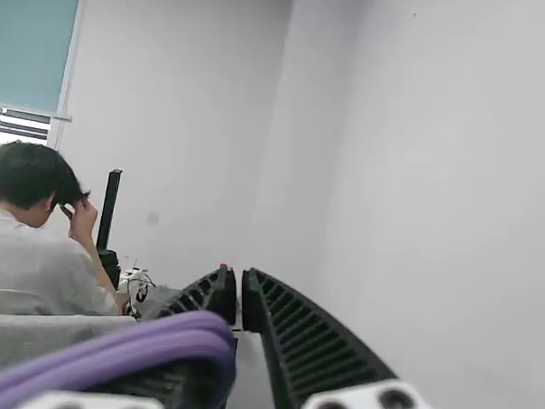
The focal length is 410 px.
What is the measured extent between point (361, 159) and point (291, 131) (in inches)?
17.82

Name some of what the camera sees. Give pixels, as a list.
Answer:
- purple strap (105, 354)

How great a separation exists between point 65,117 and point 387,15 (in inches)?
57.89

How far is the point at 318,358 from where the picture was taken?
0.09 m

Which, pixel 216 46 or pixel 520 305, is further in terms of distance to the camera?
pixel 216 46

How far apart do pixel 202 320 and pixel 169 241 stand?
1.83 m

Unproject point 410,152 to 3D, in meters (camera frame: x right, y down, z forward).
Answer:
(0.330, -0.126, 0.981)

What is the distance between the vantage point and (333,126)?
4.836 feet

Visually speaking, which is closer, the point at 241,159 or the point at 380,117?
the point at 380,117

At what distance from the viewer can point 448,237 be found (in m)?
0.80

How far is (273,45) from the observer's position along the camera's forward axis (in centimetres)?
186.3

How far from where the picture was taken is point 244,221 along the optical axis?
1839 mm

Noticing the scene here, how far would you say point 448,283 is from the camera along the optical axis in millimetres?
784

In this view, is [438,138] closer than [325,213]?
Yes

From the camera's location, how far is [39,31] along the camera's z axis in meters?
1.92

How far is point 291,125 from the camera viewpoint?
5.339 ft

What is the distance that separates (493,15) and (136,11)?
162.3cm

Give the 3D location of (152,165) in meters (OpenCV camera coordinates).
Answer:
(-0.557, -0.180, 1.883)
